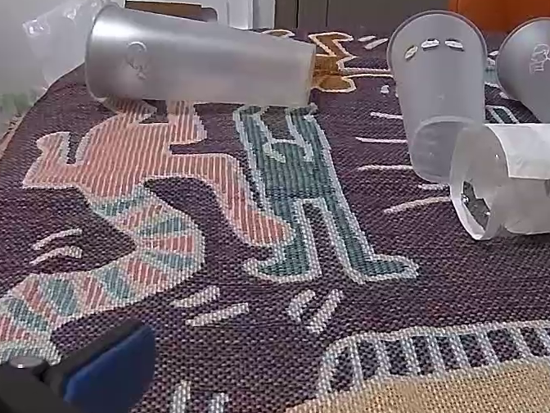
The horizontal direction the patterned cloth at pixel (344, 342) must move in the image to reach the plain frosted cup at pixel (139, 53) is left.
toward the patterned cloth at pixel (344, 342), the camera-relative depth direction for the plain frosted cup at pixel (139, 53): closer
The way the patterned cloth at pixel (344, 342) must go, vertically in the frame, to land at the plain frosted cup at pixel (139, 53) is up.
